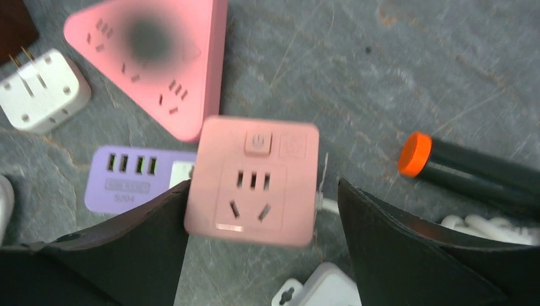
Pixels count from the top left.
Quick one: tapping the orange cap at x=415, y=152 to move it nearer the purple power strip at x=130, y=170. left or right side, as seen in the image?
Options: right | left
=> right
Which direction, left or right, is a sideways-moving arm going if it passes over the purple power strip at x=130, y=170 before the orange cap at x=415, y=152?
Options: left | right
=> right
